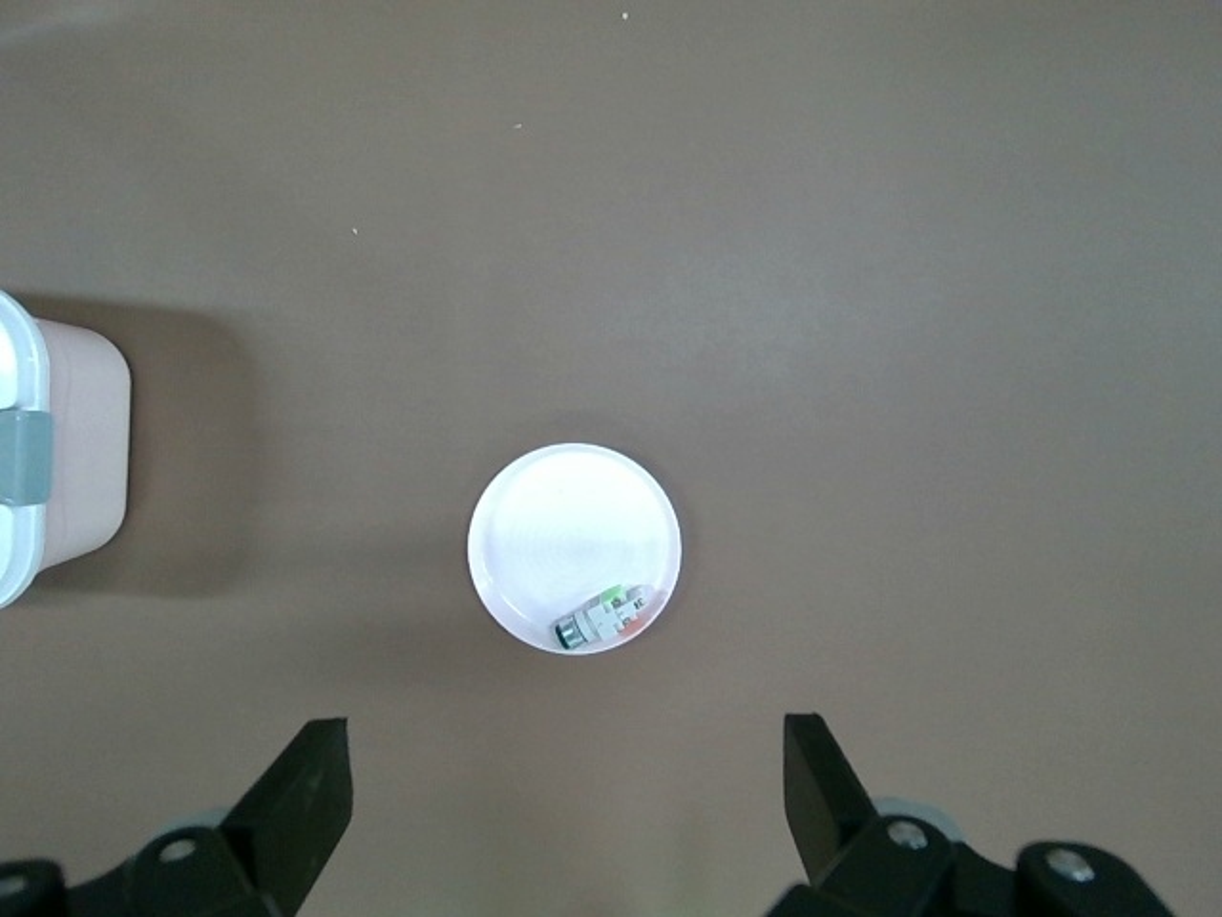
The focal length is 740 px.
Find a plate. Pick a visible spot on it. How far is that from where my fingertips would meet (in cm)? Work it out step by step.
Where the fingertips would meet: at (566, 730), depth ~ 16.4 cm
Plate: at (575, 520), depth ~ 65.5 cm
Ahead = object depth - fingertip depth = 65.5 - 16.4 = 49.1 cm
Right of the fingertips ~ -2.4 cm
Down from the fingertips ~ -0.8 cm
Straight-line distance = sqrt(ahead**2 + right**2 + down**2) = sqrt(49.1**2 + (-2.4)**2 + (-0.8)**2) = 49.2 cm
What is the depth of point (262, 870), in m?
0.114
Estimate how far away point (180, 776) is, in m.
0.678
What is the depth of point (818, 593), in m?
0.658
